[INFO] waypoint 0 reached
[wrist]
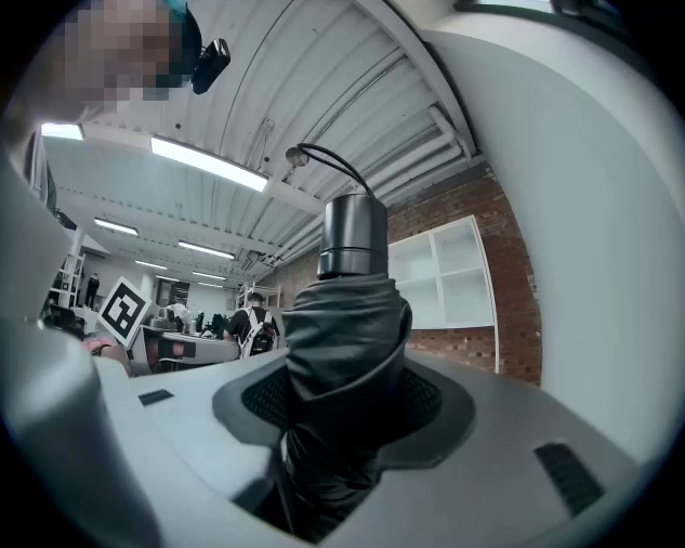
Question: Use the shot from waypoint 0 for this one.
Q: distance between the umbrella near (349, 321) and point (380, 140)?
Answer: 69.8 inches.

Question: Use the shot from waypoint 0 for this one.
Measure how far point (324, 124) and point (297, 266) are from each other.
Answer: 99.9 inches.

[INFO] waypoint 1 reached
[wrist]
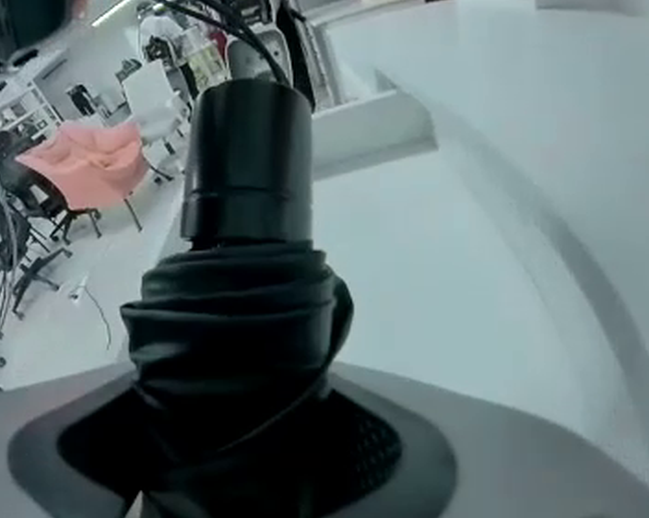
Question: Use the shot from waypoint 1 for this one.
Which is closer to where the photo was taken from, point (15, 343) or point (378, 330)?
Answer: Point (378, 330).

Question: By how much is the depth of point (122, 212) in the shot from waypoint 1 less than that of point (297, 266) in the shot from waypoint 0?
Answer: 58.1 inches.

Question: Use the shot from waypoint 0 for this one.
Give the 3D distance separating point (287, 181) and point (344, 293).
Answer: 85.4 inches.

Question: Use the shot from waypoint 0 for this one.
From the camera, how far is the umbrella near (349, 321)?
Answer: 2.9 inches.

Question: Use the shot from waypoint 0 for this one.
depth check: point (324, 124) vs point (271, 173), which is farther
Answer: Point (271, 173).

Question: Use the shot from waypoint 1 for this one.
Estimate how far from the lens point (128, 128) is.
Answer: 60.4 inches.

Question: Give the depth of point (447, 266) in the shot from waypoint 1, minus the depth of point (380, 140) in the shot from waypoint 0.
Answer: -39.5 inches.

